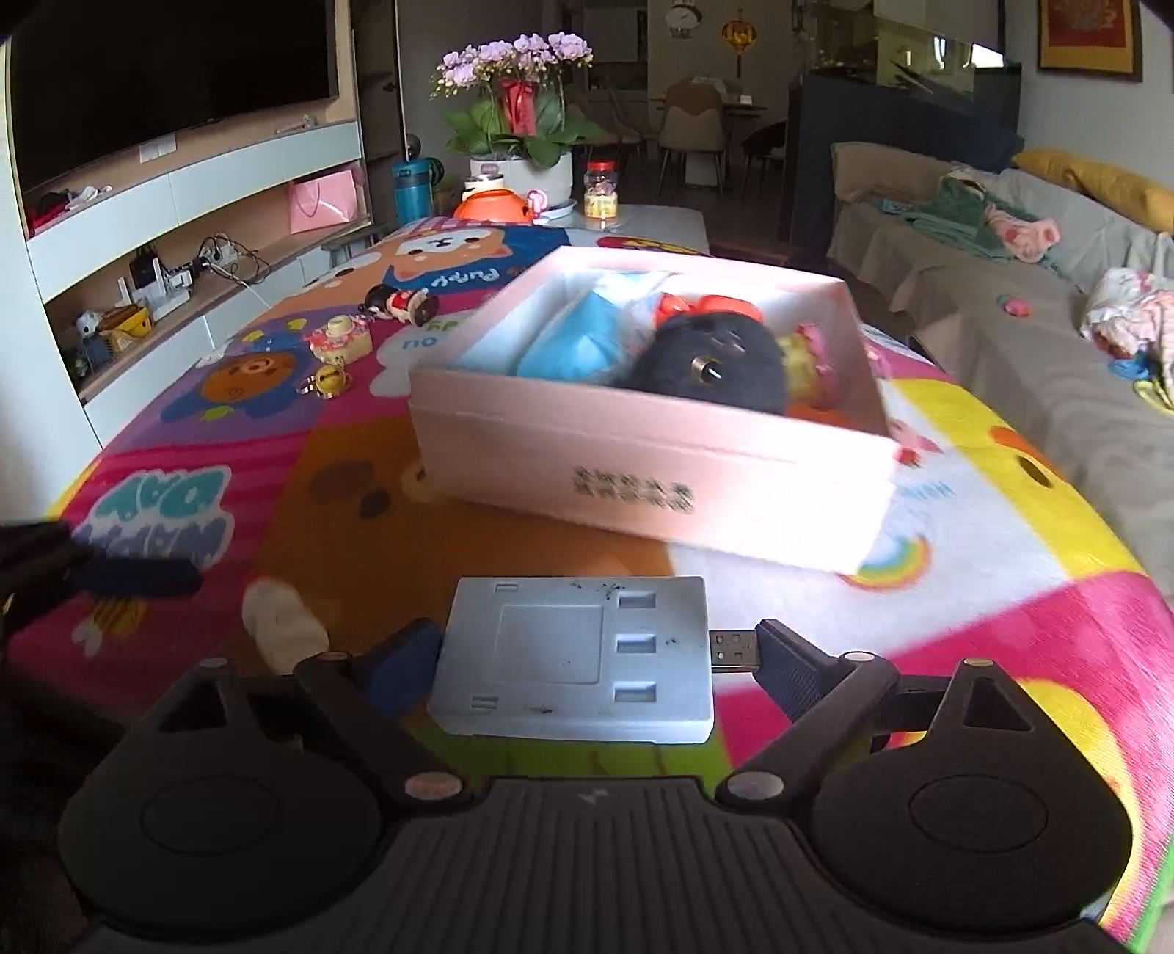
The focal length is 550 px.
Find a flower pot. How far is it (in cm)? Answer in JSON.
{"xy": [523, 177], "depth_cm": 111.4}
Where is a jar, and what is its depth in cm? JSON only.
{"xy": [601, 183], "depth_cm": 117.6}
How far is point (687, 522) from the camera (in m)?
0.22
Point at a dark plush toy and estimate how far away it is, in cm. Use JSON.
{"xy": [719, 356], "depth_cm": 19.6}
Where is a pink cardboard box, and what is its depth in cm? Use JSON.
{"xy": [776, 488], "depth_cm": 20.0}
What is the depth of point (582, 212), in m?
1.24
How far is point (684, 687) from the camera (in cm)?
10.1
